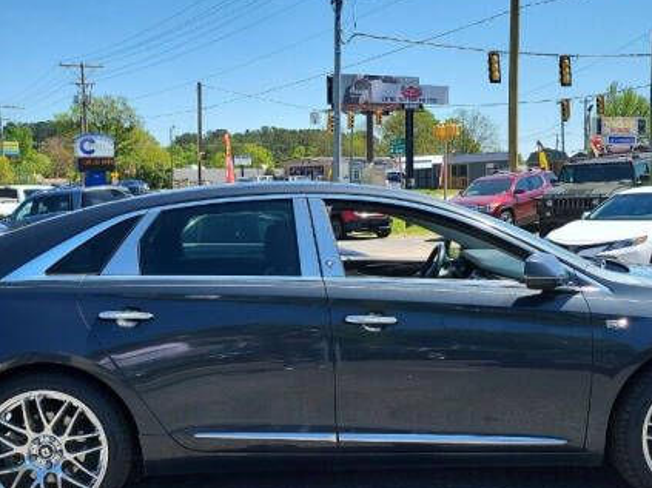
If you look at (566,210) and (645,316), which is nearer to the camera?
(645,316)

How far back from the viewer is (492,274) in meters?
3.75

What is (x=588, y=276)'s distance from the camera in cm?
361

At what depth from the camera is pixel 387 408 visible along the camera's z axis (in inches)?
135

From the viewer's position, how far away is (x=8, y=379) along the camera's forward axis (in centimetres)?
336

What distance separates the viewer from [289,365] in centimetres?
340

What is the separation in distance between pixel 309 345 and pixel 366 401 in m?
0.35

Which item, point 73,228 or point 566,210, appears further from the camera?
point 566,210

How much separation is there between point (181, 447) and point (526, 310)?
1.66m

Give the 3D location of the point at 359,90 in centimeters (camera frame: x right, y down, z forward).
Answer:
(249, -1144, 5734)

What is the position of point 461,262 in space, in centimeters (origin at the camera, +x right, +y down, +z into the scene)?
(70, 10, 401)

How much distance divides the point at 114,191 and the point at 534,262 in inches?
625

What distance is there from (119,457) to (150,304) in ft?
2.28

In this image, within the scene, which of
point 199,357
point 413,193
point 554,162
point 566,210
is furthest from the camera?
point 554,162

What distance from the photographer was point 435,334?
3442 millimetres

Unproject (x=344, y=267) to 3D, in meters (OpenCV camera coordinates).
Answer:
(0.09, 0.11, 3.66)

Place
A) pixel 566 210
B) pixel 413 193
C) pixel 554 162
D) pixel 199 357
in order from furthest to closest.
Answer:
pixel 554 162 > pixel 566 210 > pixel 413 193 > pixel 199 357

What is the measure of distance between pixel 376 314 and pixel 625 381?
1162 mm

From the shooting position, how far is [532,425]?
350cm

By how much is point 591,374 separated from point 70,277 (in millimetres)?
2376

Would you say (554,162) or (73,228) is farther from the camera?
(554,162)

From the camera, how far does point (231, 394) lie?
3.40m

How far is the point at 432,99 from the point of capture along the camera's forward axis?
60.6 m
